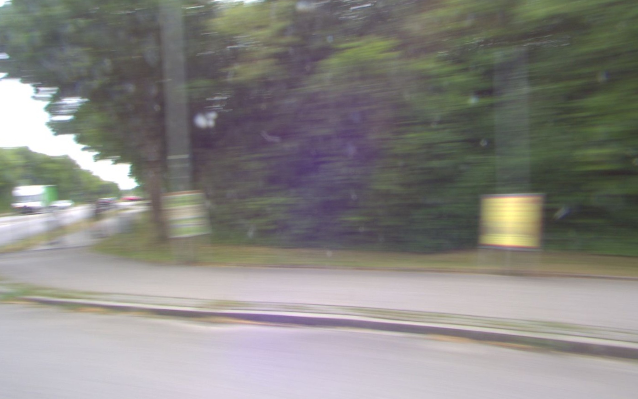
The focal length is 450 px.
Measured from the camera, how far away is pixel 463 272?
24.4 ft

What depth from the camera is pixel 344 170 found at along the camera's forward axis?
9510mm

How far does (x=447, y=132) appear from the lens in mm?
9020

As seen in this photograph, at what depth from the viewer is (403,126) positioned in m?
9.34

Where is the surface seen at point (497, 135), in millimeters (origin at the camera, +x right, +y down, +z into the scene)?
(3867, -1327, 9856)

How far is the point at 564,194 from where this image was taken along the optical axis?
8.25 metres

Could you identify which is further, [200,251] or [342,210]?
[200,251]

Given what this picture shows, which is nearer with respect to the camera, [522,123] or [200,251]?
[522,123]

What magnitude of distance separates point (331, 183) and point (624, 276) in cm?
548

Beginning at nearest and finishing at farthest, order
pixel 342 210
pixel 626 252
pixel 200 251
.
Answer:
pixel 626 252 → pixel 342 210 → pixel 200 251

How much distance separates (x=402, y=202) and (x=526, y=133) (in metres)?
2.57

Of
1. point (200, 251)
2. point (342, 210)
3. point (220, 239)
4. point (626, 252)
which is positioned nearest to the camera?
point (626, 252)

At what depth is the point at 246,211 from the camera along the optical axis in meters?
12.0

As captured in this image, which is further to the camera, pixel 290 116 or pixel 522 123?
pixel 290 116

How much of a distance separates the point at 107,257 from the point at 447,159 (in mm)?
8568

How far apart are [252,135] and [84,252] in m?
6.02

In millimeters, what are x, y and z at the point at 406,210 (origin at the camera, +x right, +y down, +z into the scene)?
(1739, 213, 9028)

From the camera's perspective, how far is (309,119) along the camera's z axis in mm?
10798

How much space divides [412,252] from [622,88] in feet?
15.3

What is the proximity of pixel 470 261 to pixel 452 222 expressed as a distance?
1.01m

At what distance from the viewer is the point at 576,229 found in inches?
329

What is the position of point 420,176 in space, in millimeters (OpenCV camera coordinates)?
(2026, -444, 9024)

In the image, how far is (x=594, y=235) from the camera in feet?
27.0
